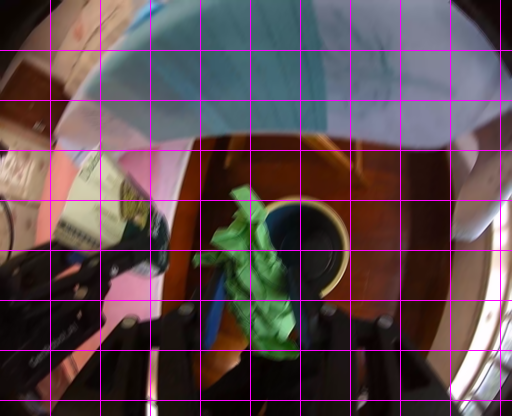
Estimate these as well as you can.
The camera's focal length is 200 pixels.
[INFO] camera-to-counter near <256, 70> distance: 3.8 inches
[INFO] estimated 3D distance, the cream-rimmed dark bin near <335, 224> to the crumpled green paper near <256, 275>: 14.2 inches
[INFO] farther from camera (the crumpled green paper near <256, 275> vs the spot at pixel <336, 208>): the spot at pixel <336, 208>
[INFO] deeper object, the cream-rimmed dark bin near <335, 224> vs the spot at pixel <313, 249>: the spot at pixel <313, 249>
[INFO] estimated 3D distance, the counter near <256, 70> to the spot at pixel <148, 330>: 6.1 inches
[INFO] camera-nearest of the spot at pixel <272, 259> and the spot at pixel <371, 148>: the spot at pixel <272, 259>
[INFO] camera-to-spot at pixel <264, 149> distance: 29.8 inches
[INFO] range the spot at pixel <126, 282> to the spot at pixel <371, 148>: 35.4 inches
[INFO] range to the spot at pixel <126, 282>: 15.0 inches
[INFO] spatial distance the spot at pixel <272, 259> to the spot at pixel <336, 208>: 23.3 inches
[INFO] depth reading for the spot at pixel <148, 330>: 2.6 inches
